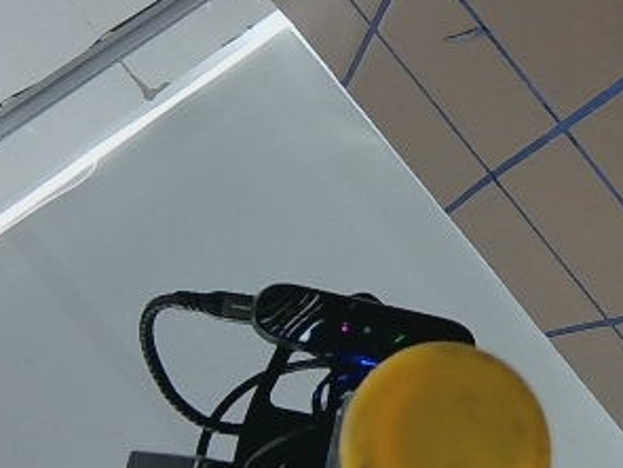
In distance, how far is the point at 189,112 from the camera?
7.270 feet

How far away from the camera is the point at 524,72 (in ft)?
3.237

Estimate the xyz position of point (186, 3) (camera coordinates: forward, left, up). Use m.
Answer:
(1.459, 0.176, 0.332)

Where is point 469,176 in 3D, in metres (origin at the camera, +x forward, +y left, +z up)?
(1.284, -0.208, 0.077)

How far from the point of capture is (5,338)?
2130mm

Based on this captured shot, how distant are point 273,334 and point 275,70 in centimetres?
190.3

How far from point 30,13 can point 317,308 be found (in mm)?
2170

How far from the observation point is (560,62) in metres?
0.915

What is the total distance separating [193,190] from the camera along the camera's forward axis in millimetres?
2203

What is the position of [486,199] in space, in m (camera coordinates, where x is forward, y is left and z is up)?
(1.290, -0.232, 0.047)

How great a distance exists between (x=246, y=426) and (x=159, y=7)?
118.2cm

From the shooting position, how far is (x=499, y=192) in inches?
48.80

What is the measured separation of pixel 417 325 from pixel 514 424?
0.181m

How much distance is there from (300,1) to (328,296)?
3.507 ft

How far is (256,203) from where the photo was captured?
2218mm

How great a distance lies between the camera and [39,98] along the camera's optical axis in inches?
57.23

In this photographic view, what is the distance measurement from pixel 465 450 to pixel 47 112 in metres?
1.351

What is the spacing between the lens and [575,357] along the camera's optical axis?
1.392 m
